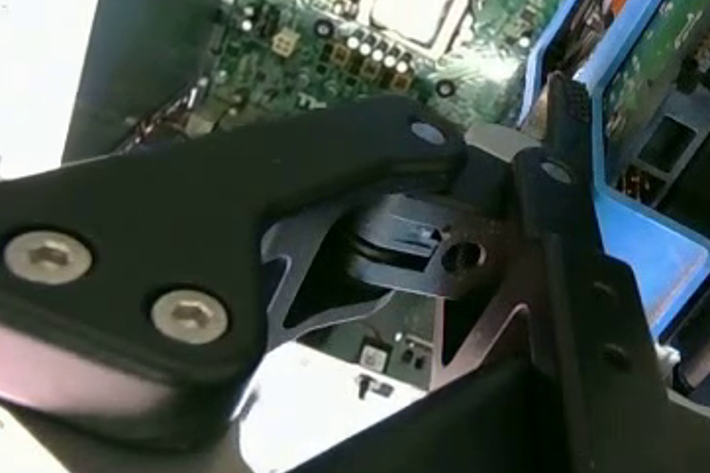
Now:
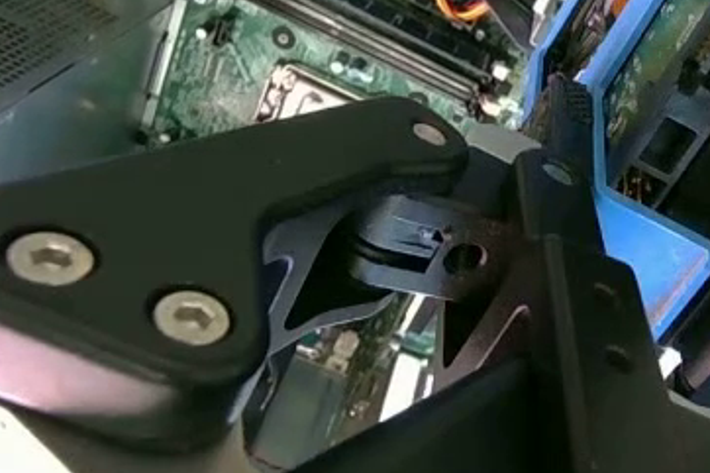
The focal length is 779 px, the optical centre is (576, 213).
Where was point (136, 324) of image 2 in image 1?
on the gripper
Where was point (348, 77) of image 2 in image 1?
out of view
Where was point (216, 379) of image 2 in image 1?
on the gripper
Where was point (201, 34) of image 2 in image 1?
out of view
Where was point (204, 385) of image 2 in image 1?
on the gripper
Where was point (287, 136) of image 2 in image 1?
on the gripper
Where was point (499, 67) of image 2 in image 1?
out of view
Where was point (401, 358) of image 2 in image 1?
hidden
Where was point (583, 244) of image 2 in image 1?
on the gripper
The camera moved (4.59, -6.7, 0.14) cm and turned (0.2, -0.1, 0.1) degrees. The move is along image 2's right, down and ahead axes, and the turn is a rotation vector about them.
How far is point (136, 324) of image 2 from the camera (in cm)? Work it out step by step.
Match in image 1: it moves with the camera, so can't triangulate
Estimated depth ~ 6.2 cm
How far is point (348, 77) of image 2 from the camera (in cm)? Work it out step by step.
Match in image 1: out of view, so can't triangulate
Estimated depth ~ 40.9 cm
